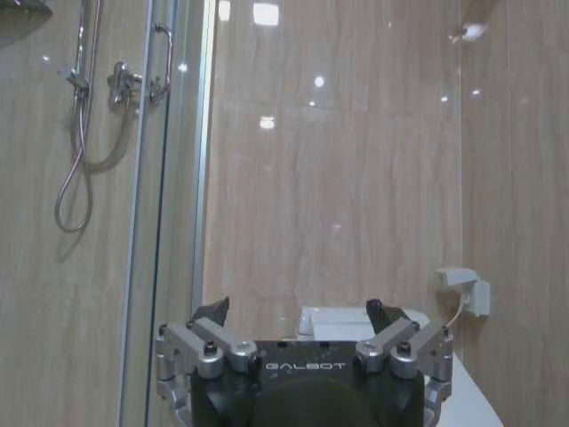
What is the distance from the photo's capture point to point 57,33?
3.368 feet

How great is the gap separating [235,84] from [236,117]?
3.77 inches

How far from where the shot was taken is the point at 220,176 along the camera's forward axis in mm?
989

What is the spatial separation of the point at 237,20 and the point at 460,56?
89.1 cm

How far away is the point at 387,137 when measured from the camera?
41.65 inches

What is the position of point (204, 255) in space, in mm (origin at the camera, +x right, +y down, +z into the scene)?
(-268, 90, 950)

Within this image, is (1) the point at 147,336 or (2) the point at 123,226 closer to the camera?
(1) the point at 147,336

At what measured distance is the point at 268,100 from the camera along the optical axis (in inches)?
41.00

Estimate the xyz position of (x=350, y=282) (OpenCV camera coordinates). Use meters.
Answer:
(0.220, 0.160, 0.969)

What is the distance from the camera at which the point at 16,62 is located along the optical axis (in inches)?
39.30

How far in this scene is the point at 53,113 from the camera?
98.6 cm

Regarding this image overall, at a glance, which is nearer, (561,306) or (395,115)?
(561,306)

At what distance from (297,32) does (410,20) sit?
46.6 cm

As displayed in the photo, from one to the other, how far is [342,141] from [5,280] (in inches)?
45.21

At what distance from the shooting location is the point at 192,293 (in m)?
0.894

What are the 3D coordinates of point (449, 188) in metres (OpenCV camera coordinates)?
(0.604, -0.087, 1.044)

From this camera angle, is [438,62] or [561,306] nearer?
[561,306]

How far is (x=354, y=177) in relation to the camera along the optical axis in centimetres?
102.6

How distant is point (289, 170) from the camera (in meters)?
1.012

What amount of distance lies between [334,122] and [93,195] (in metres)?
0.861

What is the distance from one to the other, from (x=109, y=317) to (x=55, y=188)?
375 millimetres
